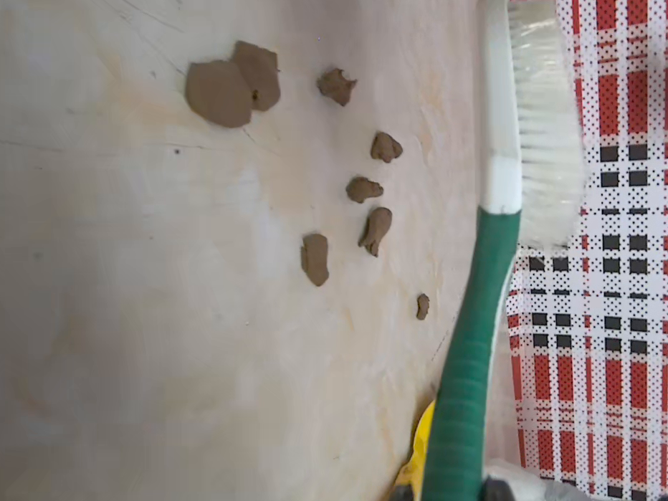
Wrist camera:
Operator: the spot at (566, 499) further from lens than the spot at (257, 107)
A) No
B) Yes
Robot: B
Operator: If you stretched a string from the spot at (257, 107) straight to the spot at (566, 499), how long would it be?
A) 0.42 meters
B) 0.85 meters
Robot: A
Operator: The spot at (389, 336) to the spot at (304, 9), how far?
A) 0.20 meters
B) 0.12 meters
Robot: A
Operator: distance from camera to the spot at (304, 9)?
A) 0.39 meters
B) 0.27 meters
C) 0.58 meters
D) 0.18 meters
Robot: B
